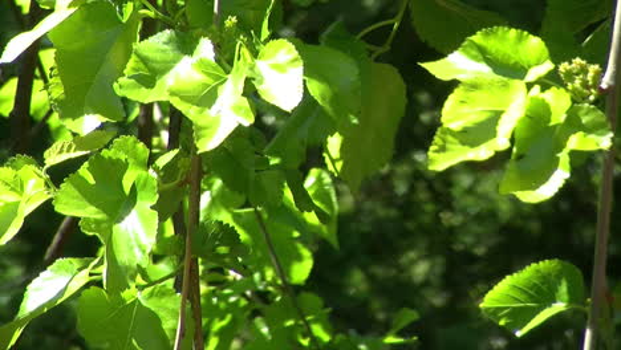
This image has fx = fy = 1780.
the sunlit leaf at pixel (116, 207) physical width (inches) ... 2
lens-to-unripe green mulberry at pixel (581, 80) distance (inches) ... 31
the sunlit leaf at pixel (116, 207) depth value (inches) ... 33
